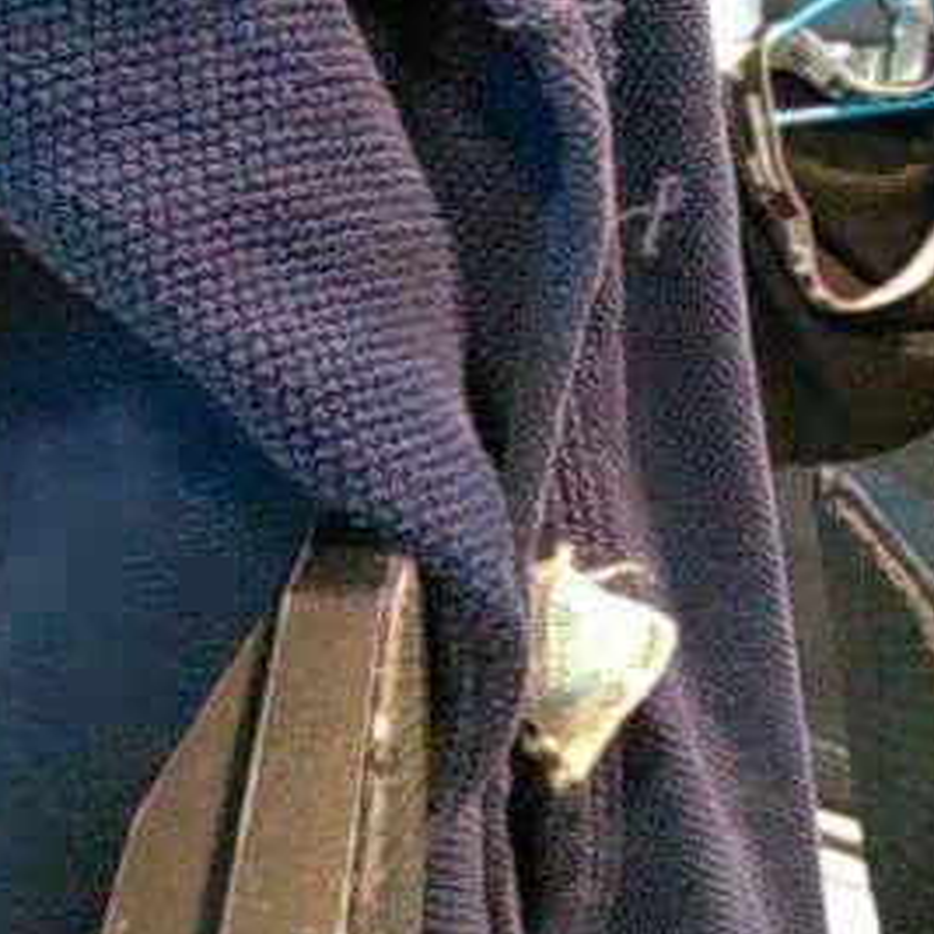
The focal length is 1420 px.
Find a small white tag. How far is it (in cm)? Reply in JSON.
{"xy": [603, 645], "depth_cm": 11.6}
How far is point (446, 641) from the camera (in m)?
0.093
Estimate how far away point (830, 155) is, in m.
0.761
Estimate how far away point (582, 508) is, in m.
0.121
